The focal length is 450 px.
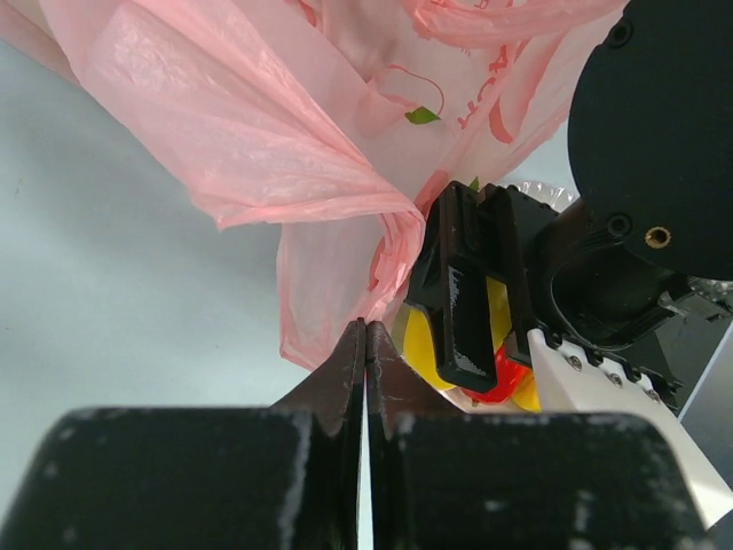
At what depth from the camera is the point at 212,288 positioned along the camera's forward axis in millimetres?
284

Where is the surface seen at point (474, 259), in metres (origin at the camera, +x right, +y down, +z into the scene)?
(0.044, -0.005, 0.190)

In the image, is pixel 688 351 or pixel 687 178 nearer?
pixel 687 178

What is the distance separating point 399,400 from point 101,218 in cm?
24.5

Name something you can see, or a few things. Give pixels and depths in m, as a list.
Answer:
- crumpled plastic bag [229, 149]: 0.173 m

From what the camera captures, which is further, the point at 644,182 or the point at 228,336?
the point at 228,336

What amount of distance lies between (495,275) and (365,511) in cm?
12.1

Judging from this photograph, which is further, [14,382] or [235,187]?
[14,382]

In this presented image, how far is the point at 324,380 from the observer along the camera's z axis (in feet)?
0.312

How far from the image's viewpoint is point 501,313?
0.653 feet

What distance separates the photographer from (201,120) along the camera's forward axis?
17.1cm

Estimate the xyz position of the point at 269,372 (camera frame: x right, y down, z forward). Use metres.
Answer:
(-0.068, 0.068, 0.301)

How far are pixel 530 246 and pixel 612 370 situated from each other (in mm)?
56

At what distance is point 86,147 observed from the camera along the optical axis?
25.4cm

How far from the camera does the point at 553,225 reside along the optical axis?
18.5 cm

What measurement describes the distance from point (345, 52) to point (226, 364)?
0.212 metres

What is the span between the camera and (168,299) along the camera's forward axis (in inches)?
10.86

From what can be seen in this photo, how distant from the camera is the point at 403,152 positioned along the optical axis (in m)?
0.294
